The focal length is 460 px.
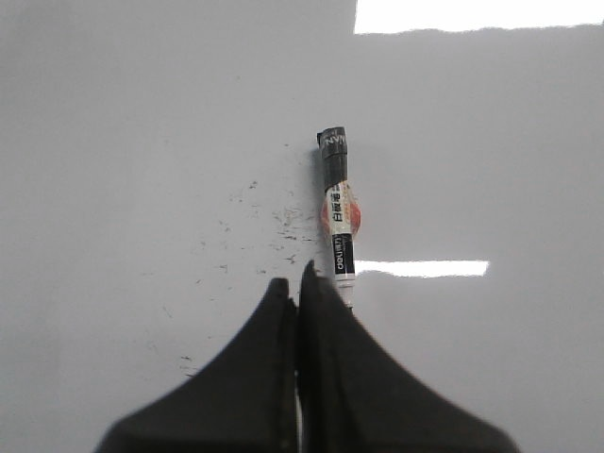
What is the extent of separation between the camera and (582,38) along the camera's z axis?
374 mm

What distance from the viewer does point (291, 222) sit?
1.160ft

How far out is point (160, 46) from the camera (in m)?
0.379

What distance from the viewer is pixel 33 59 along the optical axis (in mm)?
378

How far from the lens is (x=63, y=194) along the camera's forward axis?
1.176ft

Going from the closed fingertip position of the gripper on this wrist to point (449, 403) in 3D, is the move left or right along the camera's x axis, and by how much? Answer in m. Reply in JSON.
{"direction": "right", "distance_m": 0.020}

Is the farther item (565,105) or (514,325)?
(565,105)

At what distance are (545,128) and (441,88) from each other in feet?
0.280

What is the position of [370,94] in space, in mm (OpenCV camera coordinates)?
(54, -89, 370)

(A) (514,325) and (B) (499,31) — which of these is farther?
(B) (499,31)

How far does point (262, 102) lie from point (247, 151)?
0.138 feet

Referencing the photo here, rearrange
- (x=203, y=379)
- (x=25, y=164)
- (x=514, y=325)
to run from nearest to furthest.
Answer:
(x=203, y=379)
(x=514, y=325)
(x=25, y=164)

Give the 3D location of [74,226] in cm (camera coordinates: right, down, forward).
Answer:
(-17.3, 1.5, 35.4)

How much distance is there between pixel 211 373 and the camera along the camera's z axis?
0.230 ft

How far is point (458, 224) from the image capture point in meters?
0.351

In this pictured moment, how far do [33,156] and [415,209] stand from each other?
0.298 metres

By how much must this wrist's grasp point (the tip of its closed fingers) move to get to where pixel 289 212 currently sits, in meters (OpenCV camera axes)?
(-0.010, -0.029, 0.239)

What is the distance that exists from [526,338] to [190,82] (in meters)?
0.318

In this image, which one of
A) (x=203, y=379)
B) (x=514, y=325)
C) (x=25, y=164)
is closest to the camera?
(x=203, y=379)

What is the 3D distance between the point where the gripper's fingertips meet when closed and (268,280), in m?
0.231

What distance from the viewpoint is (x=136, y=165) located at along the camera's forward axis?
0.362 meters

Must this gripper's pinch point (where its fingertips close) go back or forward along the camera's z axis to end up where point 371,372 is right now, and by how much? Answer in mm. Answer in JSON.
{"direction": "back", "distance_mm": 45}

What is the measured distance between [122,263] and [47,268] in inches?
2.17

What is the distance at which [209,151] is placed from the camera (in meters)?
0.364

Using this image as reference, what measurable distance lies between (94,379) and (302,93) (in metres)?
0.262

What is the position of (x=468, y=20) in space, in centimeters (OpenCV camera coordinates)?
(13.4, -15.1, 37.9)
